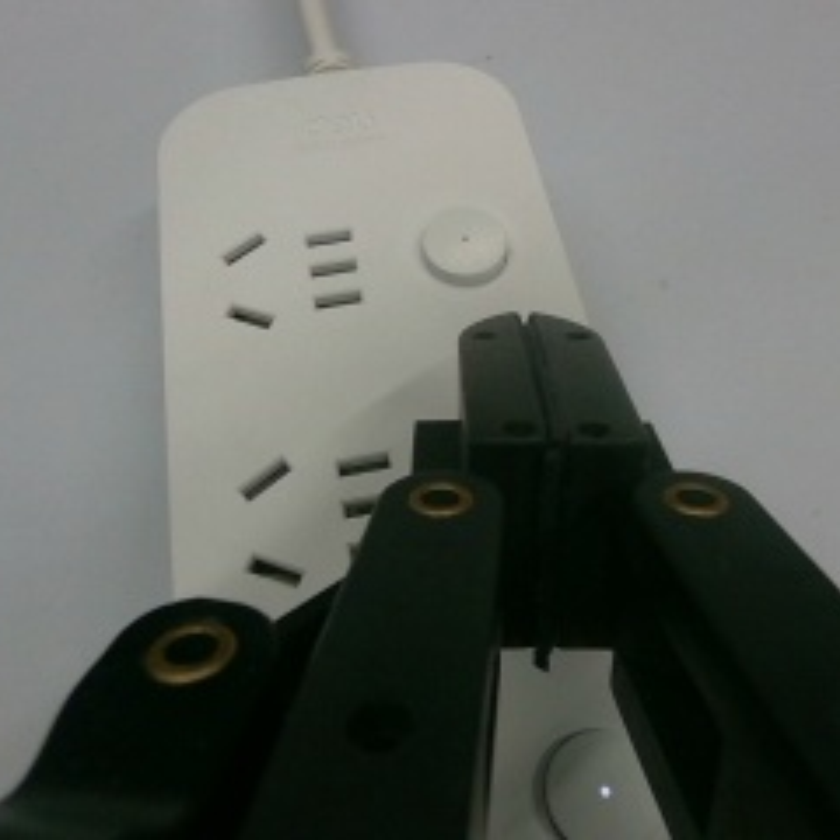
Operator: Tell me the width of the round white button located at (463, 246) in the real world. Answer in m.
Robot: ~0.015 m
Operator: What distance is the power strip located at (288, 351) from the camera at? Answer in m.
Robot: ~0.119 m
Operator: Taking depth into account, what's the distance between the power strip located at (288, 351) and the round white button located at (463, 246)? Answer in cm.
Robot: ~3.4 cm
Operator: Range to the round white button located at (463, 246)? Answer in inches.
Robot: ~5.0 in
